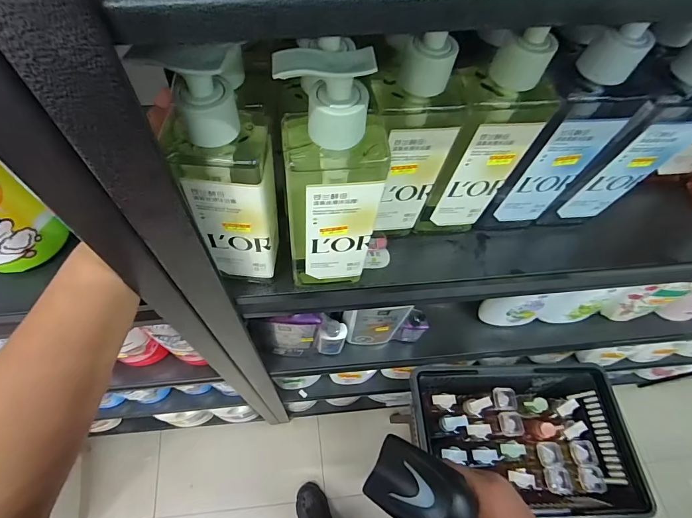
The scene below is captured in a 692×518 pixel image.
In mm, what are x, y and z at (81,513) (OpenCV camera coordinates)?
(-930, 893, 1183)

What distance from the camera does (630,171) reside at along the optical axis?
36.6 centimetres

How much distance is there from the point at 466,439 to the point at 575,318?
398 millimetres

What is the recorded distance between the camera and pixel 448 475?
0.363 m

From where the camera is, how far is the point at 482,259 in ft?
1.331

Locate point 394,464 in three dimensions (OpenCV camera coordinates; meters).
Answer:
(0.047, 0.207, 0.369)

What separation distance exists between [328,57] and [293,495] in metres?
1.499

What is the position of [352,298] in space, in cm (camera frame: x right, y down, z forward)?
(0.6, 4.4, 40.4)

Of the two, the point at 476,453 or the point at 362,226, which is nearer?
the point at 362,226

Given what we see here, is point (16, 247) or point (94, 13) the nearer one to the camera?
point (94, 13)

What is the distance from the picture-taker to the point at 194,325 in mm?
391

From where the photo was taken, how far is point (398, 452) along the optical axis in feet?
1.224

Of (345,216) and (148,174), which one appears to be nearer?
(148,174)

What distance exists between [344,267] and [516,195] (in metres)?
0.184

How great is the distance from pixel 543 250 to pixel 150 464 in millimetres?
1495

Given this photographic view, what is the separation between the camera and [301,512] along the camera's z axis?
1248 mm

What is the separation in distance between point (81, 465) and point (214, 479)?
48.2 centimetres

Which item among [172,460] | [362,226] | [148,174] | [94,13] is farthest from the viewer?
[172,460]

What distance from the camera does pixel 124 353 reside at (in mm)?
566

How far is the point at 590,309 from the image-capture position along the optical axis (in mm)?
709

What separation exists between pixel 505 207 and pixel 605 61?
0.146 m

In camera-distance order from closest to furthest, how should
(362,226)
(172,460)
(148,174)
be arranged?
(148,174), (362,226), (172,460)

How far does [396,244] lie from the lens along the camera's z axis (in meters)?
0.416
